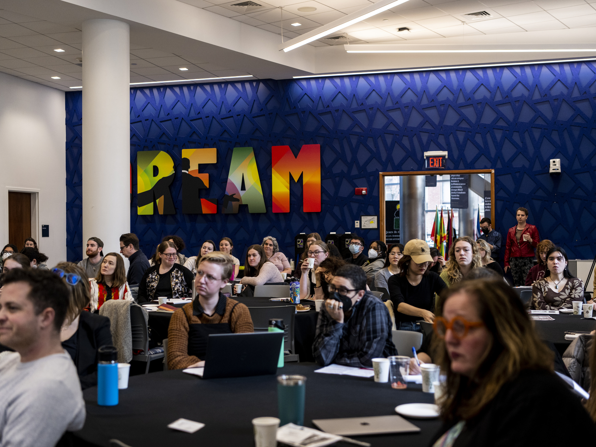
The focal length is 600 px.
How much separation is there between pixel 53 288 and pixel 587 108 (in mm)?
10123

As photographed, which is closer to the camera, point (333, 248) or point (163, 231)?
point (333, 248)

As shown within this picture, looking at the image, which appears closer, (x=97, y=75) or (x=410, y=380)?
(x=410, y=380)

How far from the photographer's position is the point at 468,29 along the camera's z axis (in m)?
9.83

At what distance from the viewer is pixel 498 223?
10433mm

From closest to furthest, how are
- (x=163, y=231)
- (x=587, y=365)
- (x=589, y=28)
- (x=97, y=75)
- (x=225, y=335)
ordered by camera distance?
1. (x=225, y=335)
2. (x=587, y=365)
3. (x=97, y=75)
4. (x=589, y=28)
5. (x=163, y=231)

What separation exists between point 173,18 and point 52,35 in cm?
202

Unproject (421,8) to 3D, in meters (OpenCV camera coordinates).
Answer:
(1.79, -3.13, 8.68)

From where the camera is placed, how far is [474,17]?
9.20 m

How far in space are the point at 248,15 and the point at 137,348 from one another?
6.23m

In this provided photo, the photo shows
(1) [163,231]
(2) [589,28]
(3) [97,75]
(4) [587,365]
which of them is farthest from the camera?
(1) [163,231]

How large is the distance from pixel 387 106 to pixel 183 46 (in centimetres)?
382

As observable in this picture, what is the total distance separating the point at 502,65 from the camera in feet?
34.1

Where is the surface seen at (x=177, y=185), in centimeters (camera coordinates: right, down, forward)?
(-245, -77, 1211)

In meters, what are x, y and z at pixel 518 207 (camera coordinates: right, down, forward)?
(3.83, -0.27, 10.39)

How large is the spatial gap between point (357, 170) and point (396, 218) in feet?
3.76

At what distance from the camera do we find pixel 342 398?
234 cm

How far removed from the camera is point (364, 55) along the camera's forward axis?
10.8 m

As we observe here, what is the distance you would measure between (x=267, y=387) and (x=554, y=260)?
3.66 m

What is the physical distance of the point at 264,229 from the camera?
459 inches

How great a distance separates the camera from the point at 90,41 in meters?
8.13

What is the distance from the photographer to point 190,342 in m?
3.17
